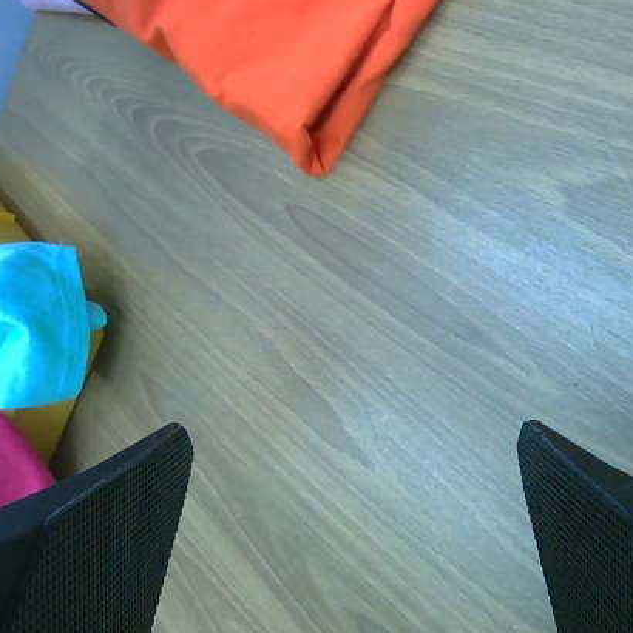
Ignoring sideways offset, the cloth at (297, 57) is ahead of the fingertips along the tool axis by 229 mm.
Measured left/right from the fingertips, the cloth at (297, 57) sits 31 mm left.
